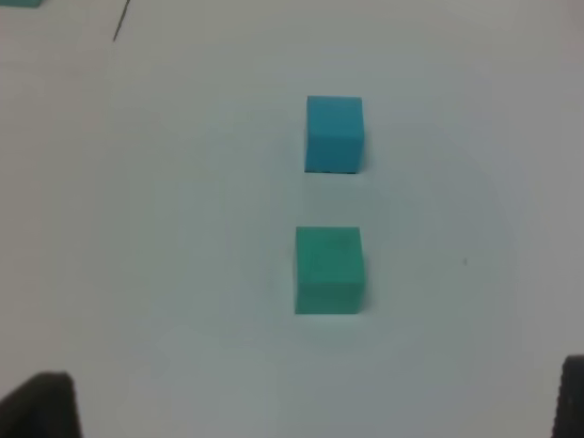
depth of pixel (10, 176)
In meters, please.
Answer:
From where the picture was taken, pixel (10, 176) is about 0.447 meters away.
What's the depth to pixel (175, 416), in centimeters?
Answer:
Looking through the camera, pixel (175, 416) is about 34.8 centimeters away.
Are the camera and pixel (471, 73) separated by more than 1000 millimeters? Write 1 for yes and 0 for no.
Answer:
0
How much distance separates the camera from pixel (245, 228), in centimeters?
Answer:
Pixel (245, 228) lies at roughly 43.3 centimeters from the camera.
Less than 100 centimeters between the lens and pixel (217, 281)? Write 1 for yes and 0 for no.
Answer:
1
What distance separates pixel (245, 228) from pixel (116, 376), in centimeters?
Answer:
Pixel (116, 376) lies at a distance from pixel (245, 228) of about 12.7 centimeters.
